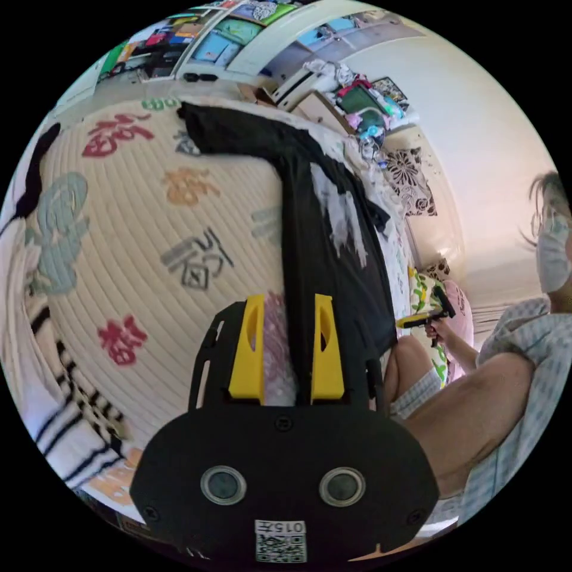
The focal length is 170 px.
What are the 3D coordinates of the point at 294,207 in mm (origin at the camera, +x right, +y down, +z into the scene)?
(9, -127, 234)

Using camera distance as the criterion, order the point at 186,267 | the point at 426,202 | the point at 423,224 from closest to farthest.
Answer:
the point at 186,267
the point at 426,202
the point at 423,224

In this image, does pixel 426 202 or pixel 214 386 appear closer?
pixel 214 386

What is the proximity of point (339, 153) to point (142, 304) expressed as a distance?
0.806 meters

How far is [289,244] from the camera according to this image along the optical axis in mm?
225

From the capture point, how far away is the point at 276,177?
9.50 inches

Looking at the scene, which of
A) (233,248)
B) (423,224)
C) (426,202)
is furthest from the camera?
(423,224)

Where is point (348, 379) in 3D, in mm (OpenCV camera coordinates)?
(26, 38, 64)

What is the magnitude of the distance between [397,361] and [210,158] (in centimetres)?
70.8

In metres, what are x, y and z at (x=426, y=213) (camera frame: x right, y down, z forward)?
(1.138, -0.644, 0.996)

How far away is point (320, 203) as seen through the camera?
314 mm

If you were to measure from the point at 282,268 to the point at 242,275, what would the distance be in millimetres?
61

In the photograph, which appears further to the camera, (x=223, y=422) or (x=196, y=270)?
(x=196, y=270)

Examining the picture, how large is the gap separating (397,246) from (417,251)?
85.1 centimetres

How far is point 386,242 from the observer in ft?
2.140

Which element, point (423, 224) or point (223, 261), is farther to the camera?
point (423, 224)

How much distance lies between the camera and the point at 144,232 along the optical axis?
116 mm

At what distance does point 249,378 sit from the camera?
0.214 feet

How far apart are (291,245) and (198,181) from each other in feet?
0.479

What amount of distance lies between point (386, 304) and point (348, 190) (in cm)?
36.9

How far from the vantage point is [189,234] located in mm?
144

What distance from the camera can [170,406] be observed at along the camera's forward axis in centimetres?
11.1

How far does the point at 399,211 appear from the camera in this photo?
886 mm
